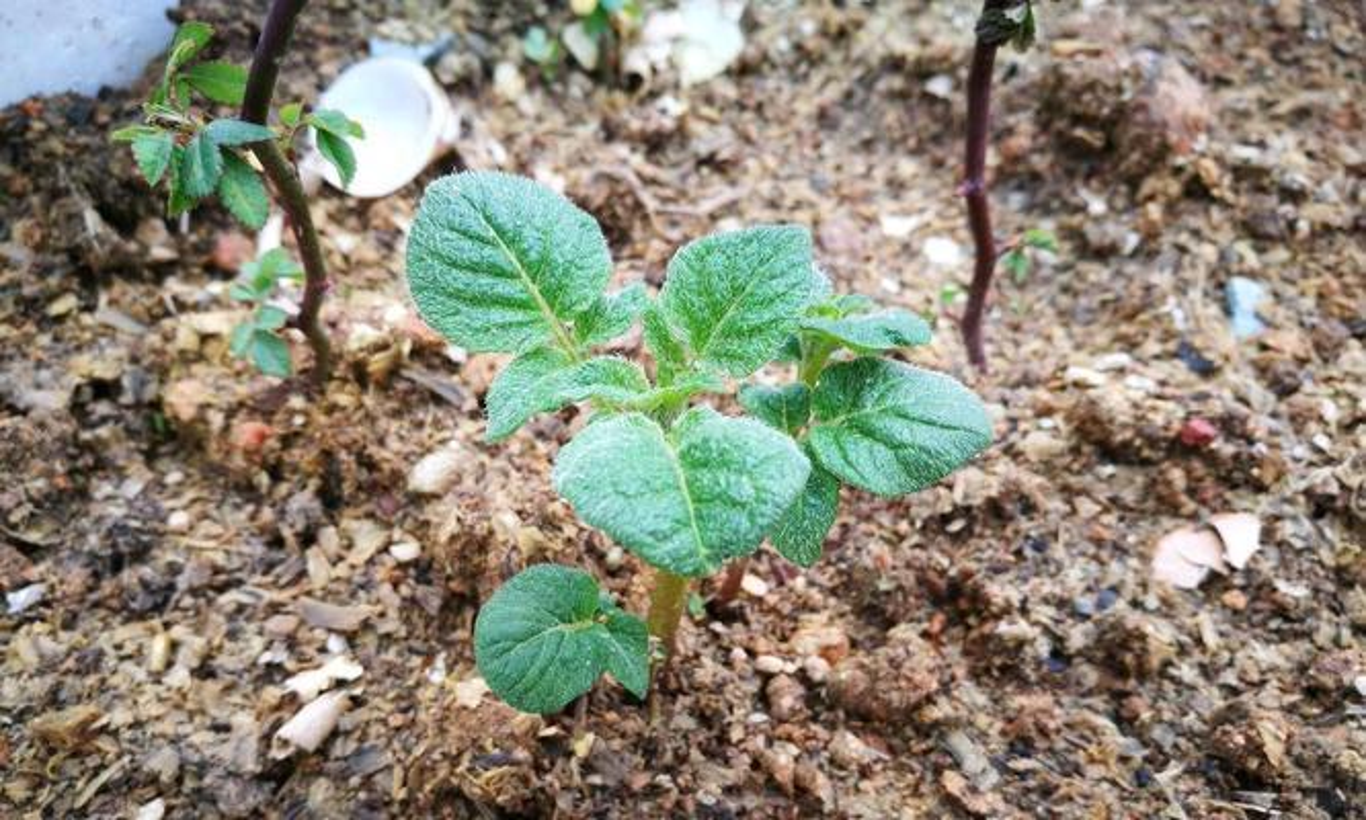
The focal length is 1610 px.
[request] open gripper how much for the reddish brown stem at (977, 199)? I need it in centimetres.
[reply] 0.8 cm
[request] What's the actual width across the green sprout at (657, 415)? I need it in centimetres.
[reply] 11.0 cm
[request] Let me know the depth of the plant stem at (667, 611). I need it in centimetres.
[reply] 36.0 cm
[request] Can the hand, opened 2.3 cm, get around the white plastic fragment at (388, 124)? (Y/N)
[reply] N
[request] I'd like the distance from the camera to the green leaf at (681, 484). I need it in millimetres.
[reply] 292 mm
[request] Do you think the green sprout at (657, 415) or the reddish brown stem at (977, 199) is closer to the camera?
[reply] the green sprout
